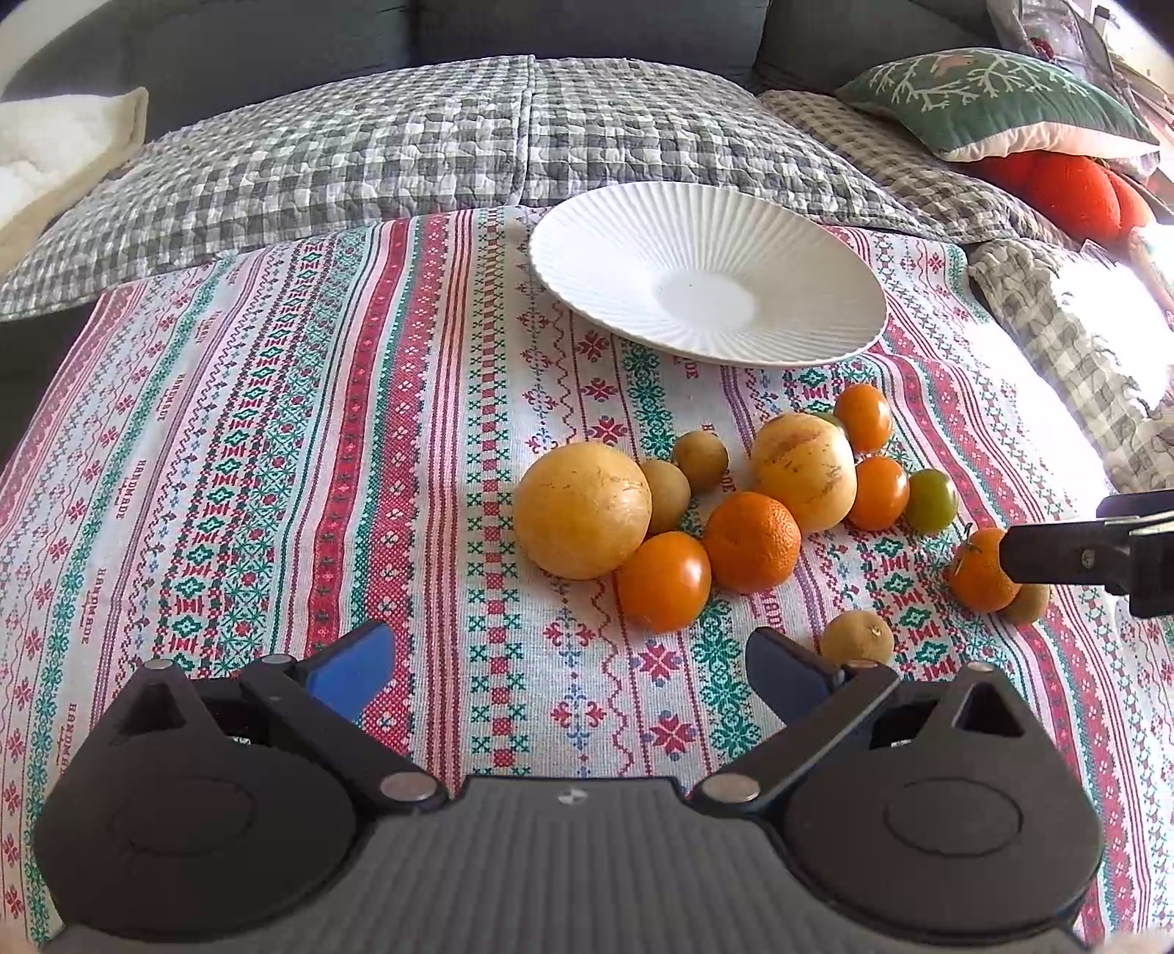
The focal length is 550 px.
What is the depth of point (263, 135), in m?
0.384
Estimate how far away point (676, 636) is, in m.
0.197
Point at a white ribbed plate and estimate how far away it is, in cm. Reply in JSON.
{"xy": [706, 241], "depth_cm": 33.3}
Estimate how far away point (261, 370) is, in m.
0.278
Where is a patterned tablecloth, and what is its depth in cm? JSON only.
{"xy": [292, 453], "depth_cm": 23.9}
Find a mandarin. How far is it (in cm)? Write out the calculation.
Pixel: (753, 541)
Opposite edges: (737, 593), (764, 495)
Size in the image = sqrt((764 - 737)**2 + (593 - 495)**2) = 102 px
Actual size ~ 3.8 cm
Depth = focal length * actual size / size in the image = 550 * 3.8 / 102 = 20.5 cm
